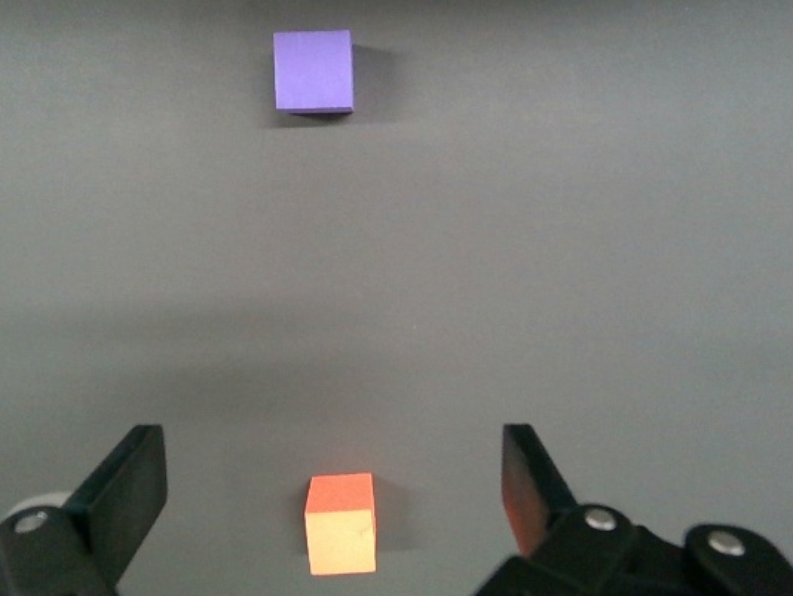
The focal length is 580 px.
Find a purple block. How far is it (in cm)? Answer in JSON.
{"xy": [314, 72], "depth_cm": 45.5}
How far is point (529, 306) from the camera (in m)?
0.544
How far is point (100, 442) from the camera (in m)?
0.574
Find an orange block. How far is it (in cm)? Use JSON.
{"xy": [340, 525], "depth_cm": 51.3}
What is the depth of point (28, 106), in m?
0.526
